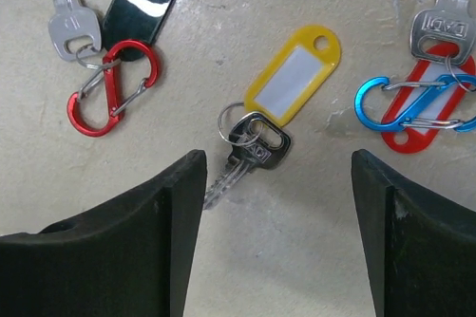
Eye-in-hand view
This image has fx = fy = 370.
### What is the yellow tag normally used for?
It is normally used to label a key so you can tell what it opens.

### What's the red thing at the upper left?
It is a red carabiner clip.

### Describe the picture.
Two dark gripper fingers reach over a grey surface where several keys lie with a yellow tag, a red tag, and red and blue carabiners.

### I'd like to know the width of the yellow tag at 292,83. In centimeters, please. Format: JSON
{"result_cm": 2.2}

